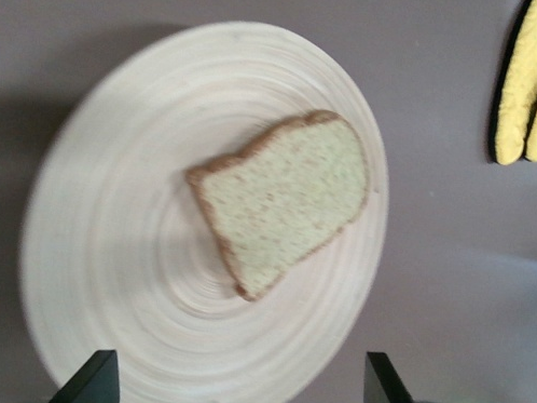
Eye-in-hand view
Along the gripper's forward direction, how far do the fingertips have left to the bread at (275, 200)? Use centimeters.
15.9 centimeters

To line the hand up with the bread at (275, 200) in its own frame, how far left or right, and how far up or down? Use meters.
0.016 meters right, then 0.062 meters up

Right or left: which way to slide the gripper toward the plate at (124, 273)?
left

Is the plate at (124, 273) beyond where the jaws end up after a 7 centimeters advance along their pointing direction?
yes

